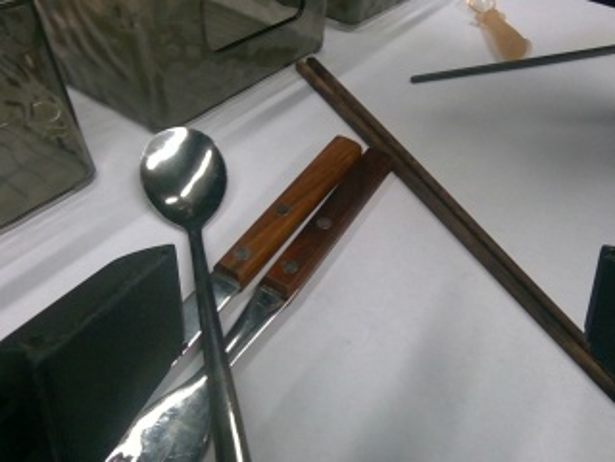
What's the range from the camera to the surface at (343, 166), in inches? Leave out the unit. 7.8
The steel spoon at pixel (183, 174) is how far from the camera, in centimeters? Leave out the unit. 18.5
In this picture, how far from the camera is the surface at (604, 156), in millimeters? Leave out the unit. 240
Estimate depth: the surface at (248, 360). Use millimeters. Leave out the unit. 141
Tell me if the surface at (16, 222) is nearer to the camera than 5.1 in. No.
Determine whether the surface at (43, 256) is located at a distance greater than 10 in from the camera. No.
